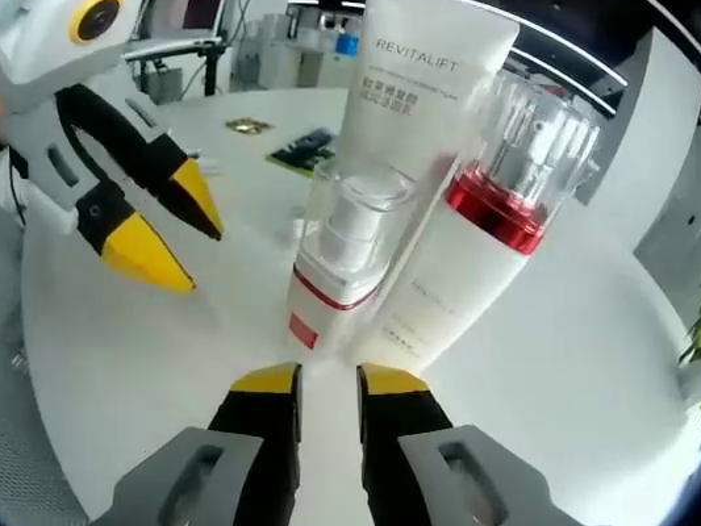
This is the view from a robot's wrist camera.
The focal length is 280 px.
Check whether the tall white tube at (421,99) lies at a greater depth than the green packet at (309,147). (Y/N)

N

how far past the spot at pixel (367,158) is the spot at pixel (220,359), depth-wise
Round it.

roughly 0.04 m

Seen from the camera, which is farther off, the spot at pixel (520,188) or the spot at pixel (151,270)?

the spot at pixel (151,270)

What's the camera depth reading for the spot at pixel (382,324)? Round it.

roughly 0.13 m

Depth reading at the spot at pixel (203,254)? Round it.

roughly 0.19 m

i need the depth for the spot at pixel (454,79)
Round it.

roughly 0.08 m

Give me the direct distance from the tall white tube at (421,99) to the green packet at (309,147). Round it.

roughly 0.30 m

